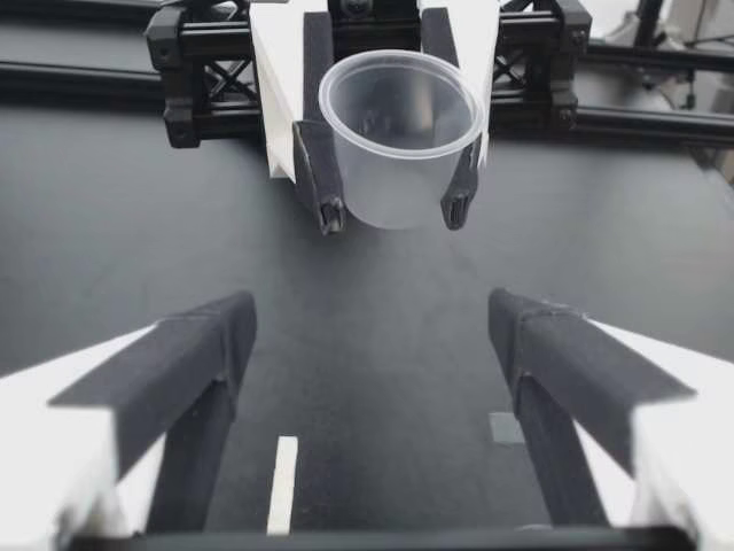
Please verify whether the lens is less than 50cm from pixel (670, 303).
yes
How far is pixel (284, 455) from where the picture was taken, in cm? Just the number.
28.6
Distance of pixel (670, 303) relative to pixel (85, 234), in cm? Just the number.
31.1
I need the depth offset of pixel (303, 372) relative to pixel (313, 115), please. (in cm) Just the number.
12.7
